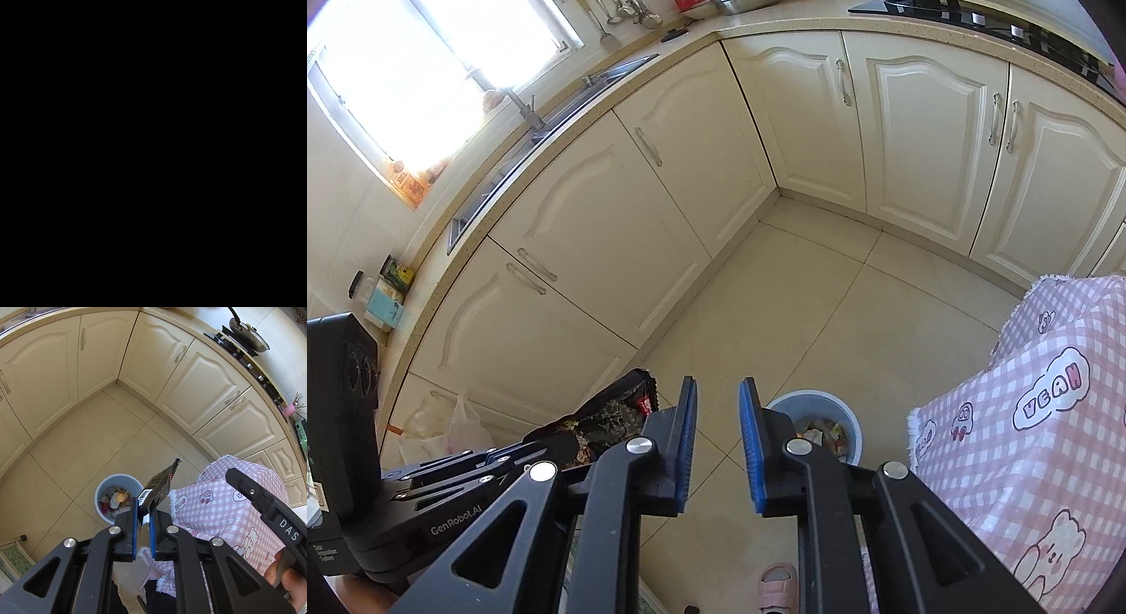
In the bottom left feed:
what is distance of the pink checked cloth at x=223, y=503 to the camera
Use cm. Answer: Approximately 38.8 centimeters.
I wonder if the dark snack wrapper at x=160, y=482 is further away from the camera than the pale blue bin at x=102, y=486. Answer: no
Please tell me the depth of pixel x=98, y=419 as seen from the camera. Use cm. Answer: Somewhere near 100.5 centimeters.
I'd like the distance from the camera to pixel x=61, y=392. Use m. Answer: Looks like 0.656 meters.
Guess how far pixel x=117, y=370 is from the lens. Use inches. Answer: Estimated at 39.1 inches.
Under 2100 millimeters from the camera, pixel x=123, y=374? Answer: yes
